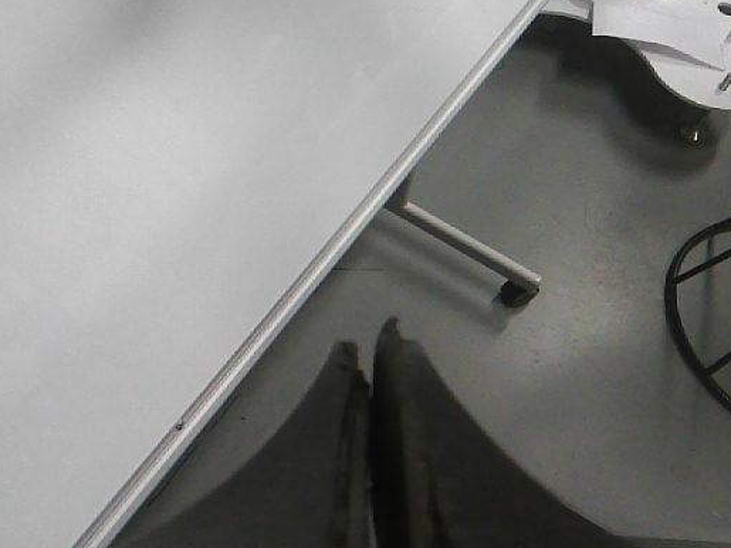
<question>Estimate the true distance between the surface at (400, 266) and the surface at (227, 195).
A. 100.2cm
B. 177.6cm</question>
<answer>A</answer>
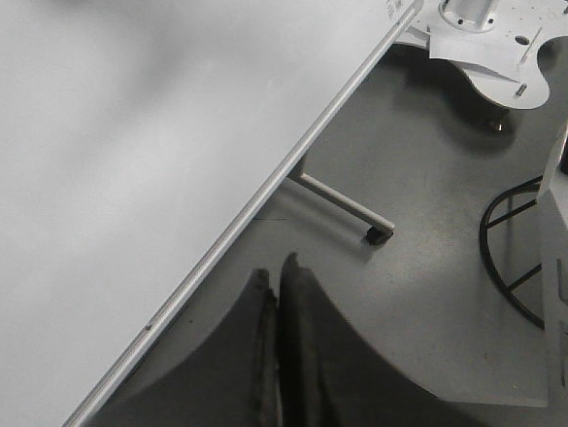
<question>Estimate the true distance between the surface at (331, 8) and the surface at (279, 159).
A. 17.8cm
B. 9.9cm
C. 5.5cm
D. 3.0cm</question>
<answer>A</answer>
